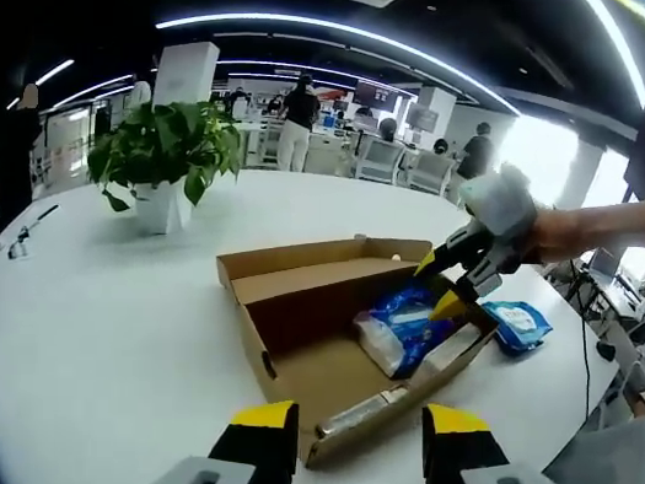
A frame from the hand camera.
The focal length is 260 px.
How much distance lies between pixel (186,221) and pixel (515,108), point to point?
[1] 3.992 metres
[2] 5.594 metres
[2]

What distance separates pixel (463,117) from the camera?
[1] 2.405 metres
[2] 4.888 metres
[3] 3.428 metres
[2]

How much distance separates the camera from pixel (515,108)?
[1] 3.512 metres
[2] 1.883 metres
[1]

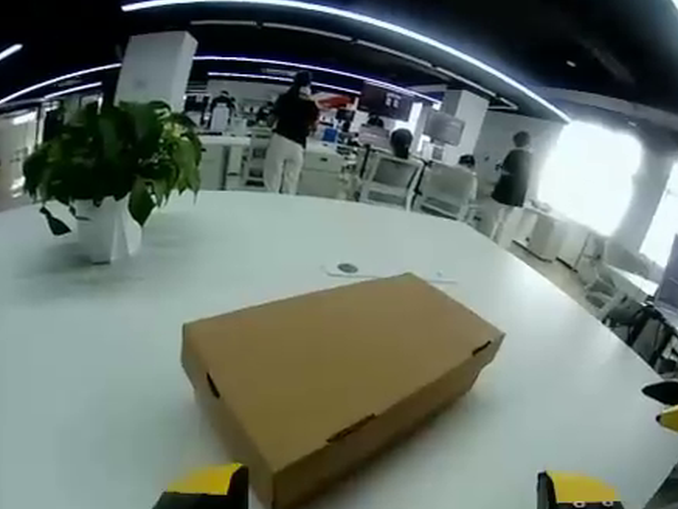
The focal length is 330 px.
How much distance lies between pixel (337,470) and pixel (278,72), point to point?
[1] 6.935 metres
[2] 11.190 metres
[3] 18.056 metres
[1]

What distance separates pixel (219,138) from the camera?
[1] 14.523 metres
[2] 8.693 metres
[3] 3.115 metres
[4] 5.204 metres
[3]

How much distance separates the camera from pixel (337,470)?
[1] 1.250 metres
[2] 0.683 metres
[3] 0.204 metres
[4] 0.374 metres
[3]

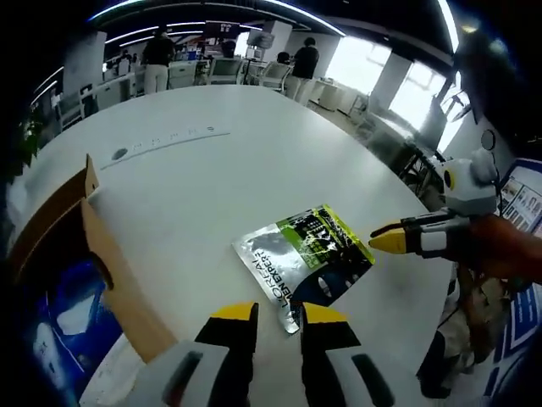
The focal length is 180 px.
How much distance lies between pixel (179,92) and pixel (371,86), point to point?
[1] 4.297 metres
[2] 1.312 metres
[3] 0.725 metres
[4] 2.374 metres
[1]

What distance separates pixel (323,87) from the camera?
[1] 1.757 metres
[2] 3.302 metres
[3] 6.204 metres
[2]

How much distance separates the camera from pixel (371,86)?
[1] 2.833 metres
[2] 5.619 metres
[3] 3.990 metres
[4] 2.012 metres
[1]

